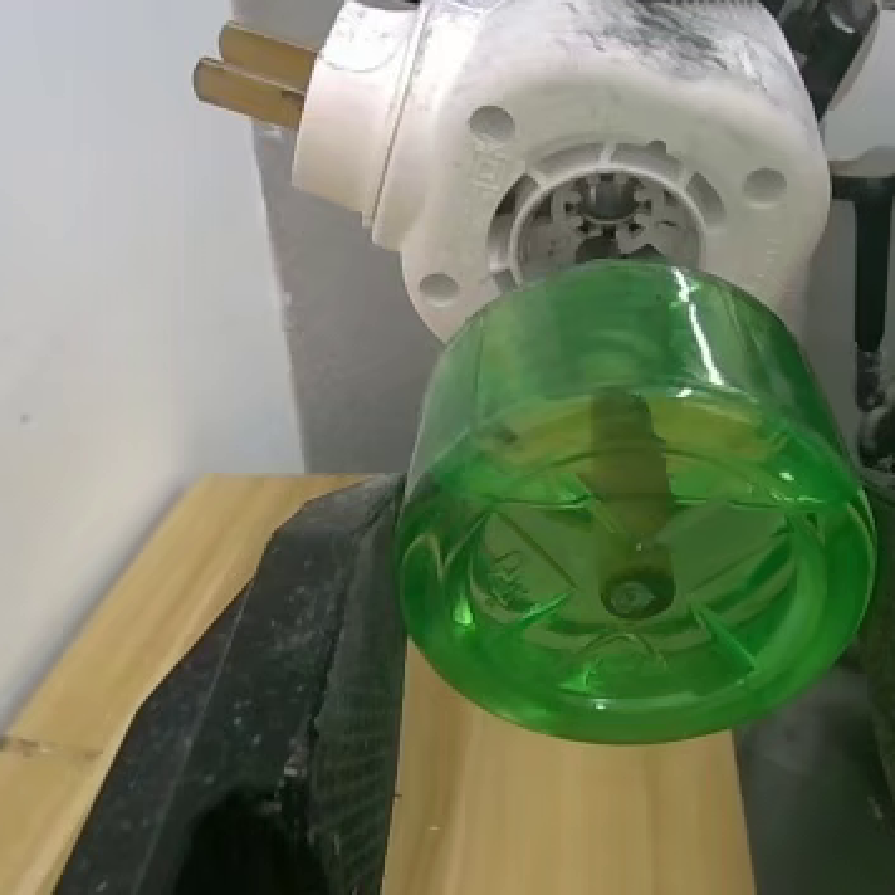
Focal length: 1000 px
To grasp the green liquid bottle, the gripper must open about 0.039 meters.
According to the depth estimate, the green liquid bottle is 0.088 meters from the camera.
